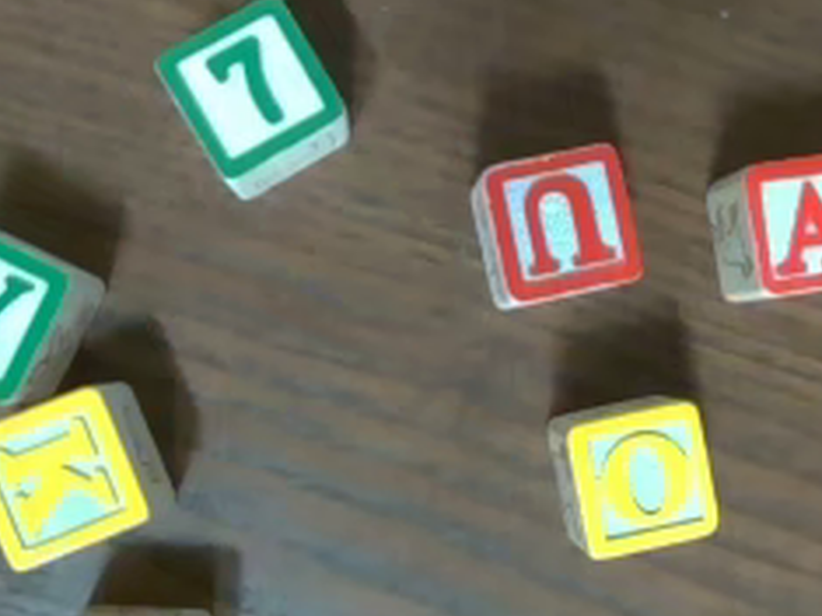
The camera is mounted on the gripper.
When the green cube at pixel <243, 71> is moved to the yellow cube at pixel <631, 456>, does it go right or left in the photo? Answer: right
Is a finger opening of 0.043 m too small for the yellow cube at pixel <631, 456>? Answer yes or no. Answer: no
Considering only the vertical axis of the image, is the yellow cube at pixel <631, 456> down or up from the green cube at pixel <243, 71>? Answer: down
